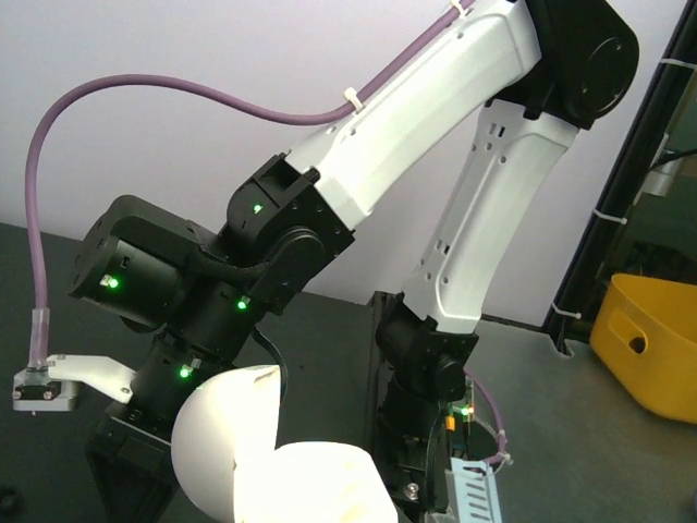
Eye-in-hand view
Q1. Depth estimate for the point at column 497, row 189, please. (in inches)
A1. 14.9 in.

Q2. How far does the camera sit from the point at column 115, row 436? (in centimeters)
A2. 27.9 cm.

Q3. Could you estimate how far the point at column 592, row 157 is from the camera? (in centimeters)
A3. 69.2 cm.

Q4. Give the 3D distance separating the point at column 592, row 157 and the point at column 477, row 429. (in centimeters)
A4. 42.0 cm.

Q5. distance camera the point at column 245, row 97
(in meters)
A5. 0.691 m.

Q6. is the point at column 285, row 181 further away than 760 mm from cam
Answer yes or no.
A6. No.

